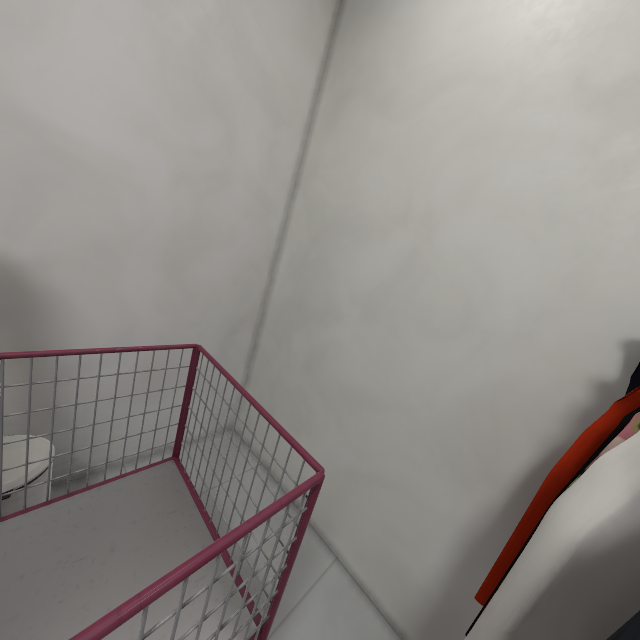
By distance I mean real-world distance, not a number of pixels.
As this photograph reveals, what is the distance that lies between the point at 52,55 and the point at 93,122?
148mm

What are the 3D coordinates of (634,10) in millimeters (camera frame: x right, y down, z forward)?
(761, -749, 605)

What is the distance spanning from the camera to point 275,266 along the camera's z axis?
1.459m

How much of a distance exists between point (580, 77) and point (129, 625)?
5.185 feet

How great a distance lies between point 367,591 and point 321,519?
298mm

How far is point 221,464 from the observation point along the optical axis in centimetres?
140.2

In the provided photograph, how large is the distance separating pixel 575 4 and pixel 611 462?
113.2cm

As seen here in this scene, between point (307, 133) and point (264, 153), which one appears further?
point (307, 133)

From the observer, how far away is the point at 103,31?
73.8cm

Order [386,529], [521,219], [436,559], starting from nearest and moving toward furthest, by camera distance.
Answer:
[521,219] → [436,559] → [386,529]

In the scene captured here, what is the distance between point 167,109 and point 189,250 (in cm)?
49.7

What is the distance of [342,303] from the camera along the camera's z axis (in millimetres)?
1142

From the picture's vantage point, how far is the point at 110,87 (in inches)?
30.91

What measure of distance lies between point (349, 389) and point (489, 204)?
33.25 inches

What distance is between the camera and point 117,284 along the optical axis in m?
0.975

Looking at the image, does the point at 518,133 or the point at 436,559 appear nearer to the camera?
the point at 518,133

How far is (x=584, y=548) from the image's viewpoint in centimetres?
33.4

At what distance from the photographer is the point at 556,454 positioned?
0.672m

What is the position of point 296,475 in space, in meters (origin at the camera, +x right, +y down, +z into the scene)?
(-0.122, 0.810, 1.303)

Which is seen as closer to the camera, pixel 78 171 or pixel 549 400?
pixel 549 400

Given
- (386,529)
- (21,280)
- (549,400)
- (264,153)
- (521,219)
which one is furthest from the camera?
(264,153)

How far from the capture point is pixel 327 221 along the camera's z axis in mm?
1213

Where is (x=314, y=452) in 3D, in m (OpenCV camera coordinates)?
(-0.027, 0.650, 1.227)
